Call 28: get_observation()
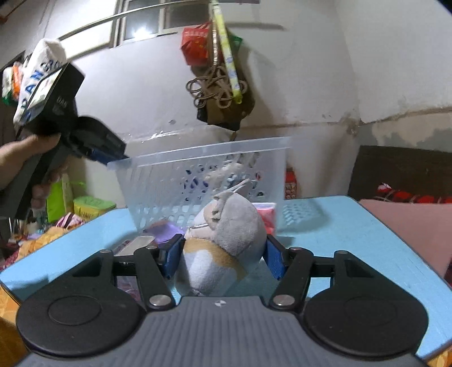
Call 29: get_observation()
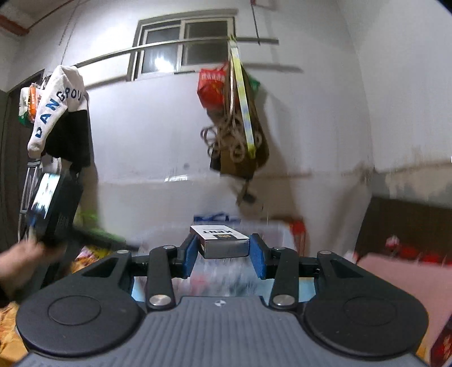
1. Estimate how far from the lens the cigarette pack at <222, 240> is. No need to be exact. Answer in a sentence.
The picture puts the cigarette pack at <222, 240> at a depth of 125 millimeters.
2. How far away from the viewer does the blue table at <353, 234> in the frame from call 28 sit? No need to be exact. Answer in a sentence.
Measured from the camera, the blue table at <353, 234> in the frame from call 28 is 236 millimeters away.
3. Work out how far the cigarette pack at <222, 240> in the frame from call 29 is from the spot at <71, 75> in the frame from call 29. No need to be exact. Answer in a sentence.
The cigarette pack at <222, 240> in the frame from call 29 and the spot at <71, 75> in the frame from call 29 are 1433 millimeters apart.
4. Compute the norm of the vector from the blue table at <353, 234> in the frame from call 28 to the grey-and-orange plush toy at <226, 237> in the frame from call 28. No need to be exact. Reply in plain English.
Straight-line distance, the blue table at <353, 234> in the frame from call 28 to the grey-and-orange plush toy at <226, 237> in the frame from call 28: 213 millimeters.
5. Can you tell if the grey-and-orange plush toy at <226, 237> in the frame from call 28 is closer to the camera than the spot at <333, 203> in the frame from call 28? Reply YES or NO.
YES
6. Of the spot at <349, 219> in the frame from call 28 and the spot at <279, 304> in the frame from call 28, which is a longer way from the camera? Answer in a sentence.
Of the spot at <349, 219> in the frame from call 28 and the spot at <279, 304> in the frame from call 28, the more distant from the viewpoint is the spot at <349, 219> in the frame from call 28.
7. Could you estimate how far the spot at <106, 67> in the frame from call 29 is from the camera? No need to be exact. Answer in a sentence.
From the lens, the spot at <106, 67> in the frame from call 29 is about 1164 millimeters away.
